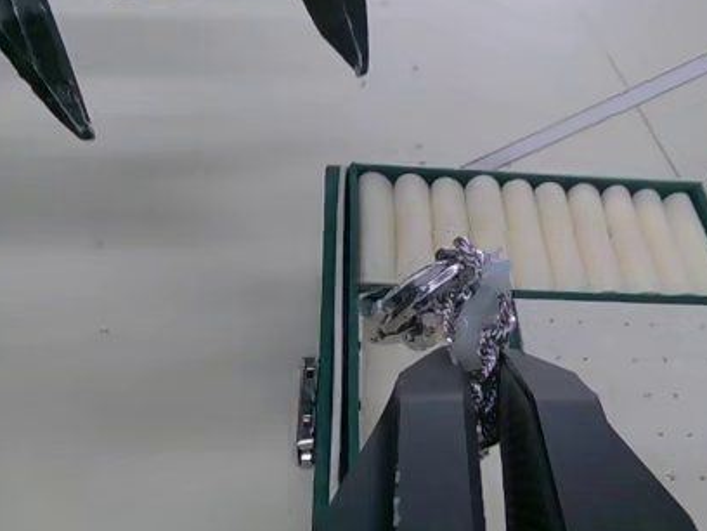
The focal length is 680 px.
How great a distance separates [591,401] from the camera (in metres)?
0.076

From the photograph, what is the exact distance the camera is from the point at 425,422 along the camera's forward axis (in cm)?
7.2

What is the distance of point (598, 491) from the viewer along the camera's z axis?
2.51 inches

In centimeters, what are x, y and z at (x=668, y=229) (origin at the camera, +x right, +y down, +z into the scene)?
(12.8, -1.5, 26.7)

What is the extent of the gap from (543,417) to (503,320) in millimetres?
27

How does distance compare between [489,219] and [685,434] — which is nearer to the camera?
[685,434]

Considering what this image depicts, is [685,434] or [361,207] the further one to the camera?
[361,207]

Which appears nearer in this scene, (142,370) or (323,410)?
(323,410)

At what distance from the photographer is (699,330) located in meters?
0.231

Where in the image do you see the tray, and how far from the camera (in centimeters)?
(600, 368), 21.9 centimeters

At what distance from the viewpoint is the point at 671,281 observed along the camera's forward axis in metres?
0.247

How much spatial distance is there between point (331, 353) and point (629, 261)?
0.121 metres

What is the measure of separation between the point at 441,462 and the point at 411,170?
22.8 cm

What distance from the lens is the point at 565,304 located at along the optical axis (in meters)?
0.237

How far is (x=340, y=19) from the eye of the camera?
21.7cm

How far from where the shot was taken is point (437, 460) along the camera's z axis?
2.64 inches

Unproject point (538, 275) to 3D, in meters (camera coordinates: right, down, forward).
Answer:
(0.068, 0.004, 0.248)

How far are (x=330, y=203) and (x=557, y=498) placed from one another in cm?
21.8
